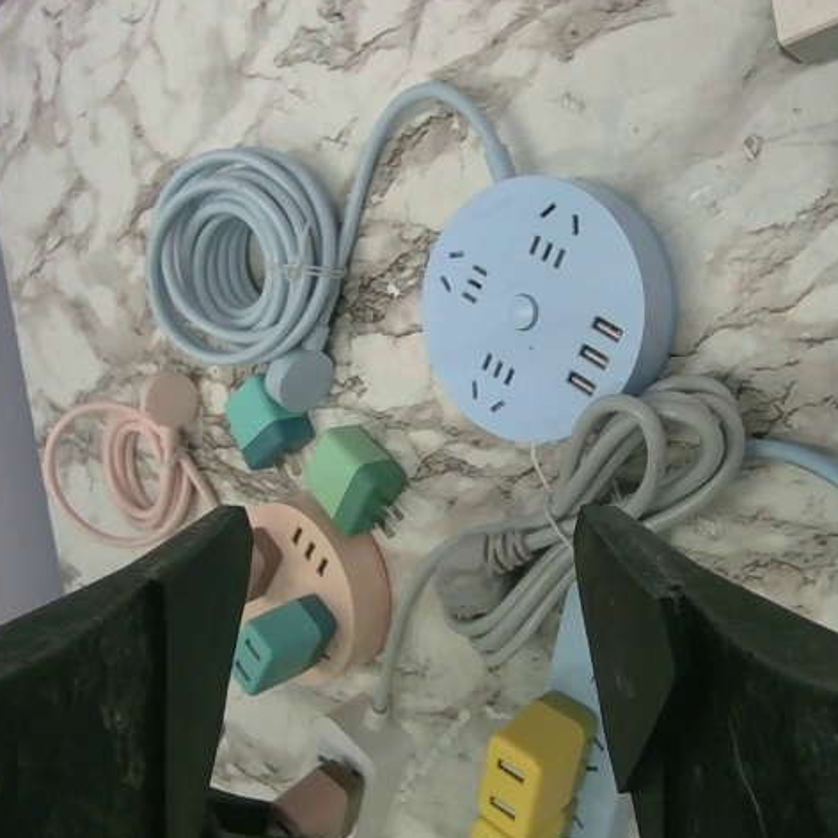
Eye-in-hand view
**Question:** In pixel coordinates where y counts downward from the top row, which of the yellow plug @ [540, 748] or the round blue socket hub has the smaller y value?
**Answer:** the round blue socket hub

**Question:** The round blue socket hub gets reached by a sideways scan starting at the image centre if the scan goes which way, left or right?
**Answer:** right

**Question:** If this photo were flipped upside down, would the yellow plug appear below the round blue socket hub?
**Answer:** no

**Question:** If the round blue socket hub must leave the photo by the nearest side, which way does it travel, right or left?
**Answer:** right

